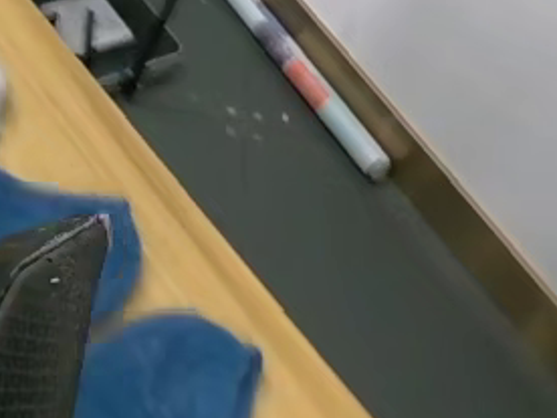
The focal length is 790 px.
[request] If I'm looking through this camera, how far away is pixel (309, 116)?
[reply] 127.7 cm.
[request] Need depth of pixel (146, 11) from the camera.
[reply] 119.7 cm.
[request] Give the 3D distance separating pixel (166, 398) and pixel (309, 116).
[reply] 100.6 cm.
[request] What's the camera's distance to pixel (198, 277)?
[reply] 33.5 cm.
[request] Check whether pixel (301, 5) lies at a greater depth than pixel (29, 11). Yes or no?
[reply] Yes.
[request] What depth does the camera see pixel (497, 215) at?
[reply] 116.1 cm.
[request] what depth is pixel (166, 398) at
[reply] 30.1 cm.
